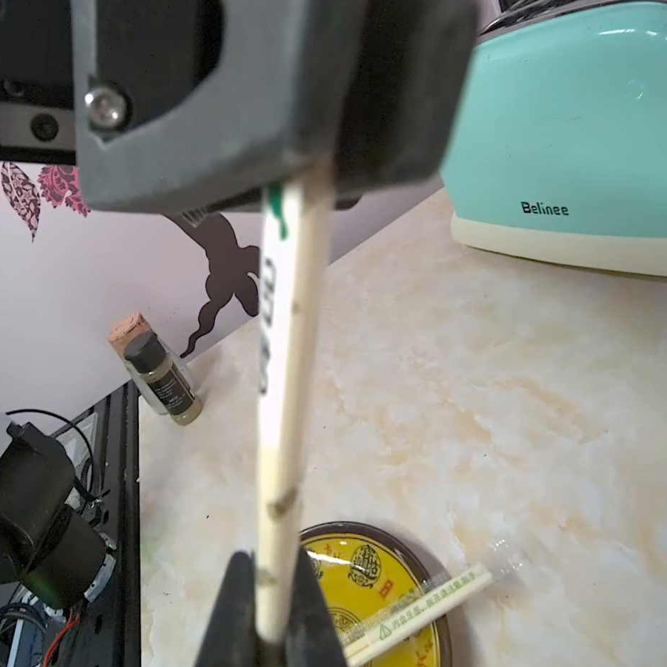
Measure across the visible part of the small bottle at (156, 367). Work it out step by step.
Real size ~ 11.1 cm
Opposite edges: (134, 339), (196, 417)
Size in pixels = sqrt((196 - 134)**2 + (417 - 339)**2) = 100 px
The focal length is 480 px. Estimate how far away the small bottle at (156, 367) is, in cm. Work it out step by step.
Distance = focal length * real size / size in pixels = 480 * 11.1 / 100 = 53.3 cm
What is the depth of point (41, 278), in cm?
65.2
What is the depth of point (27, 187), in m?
0.61
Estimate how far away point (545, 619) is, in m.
0.25
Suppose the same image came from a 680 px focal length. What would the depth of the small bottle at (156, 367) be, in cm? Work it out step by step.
Distance = focal length * real size / size in pixels = 680 * 11.1 / 100 = 75.5 cm
